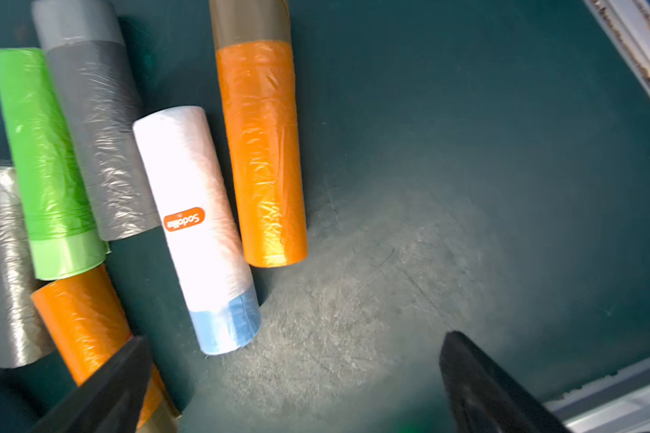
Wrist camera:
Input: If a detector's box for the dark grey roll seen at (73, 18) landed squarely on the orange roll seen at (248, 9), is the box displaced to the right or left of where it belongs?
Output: right
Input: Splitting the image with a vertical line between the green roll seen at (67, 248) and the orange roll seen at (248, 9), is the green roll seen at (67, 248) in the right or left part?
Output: left
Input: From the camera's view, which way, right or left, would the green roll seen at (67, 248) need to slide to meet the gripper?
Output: right
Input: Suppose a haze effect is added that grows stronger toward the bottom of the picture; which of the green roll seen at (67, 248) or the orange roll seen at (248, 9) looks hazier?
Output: the green roll
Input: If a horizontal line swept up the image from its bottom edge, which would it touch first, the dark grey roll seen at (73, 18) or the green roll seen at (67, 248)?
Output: the green roll
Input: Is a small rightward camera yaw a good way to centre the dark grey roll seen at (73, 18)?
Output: no
